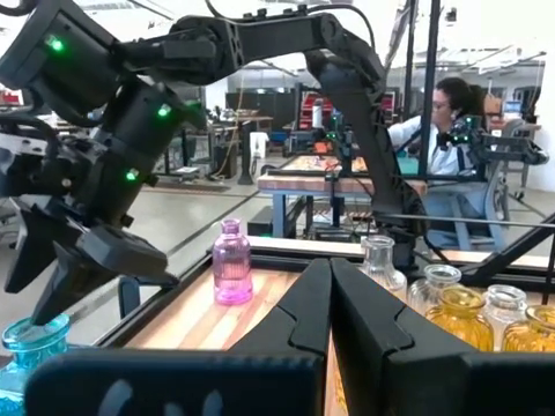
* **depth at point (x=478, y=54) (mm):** 4718
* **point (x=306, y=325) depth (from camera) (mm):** 65
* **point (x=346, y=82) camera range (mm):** 499
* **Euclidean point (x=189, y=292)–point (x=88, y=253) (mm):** 398
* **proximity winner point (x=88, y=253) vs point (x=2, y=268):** point (x=88, y=253)
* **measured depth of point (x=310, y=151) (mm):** 2687
